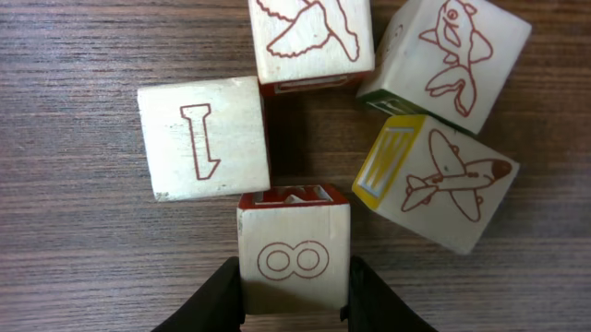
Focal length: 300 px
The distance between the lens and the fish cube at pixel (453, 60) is 75 mm.
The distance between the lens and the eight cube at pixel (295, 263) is 80 mm.
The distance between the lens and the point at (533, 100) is 109 mm.
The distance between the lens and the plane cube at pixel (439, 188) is 80 mm.
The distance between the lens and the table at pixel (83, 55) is 99 mm.
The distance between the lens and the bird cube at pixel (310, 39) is 73 mm.
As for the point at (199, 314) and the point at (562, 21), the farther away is the point at (562, 21).
